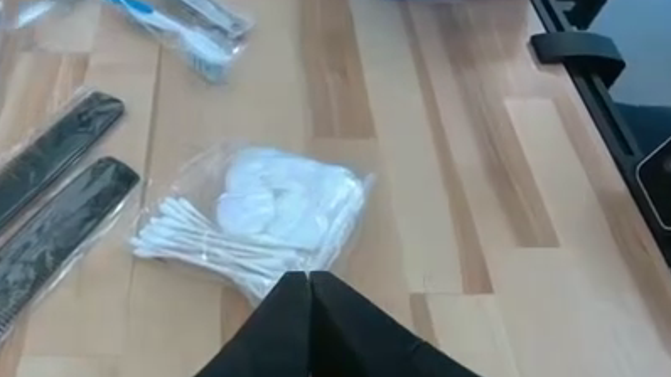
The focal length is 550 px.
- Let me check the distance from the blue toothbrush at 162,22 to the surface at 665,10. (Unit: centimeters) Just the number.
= 223.9
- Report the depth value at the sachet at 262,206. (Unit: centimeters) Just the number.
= 26.3
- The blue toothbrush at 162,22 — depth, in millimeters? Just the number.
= 355
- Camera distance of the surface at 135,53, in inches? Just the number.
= 13.6
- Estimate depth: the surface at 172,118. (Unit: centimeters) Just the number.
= 31.5
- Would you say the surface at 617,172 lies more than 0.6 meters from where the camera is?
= Nope
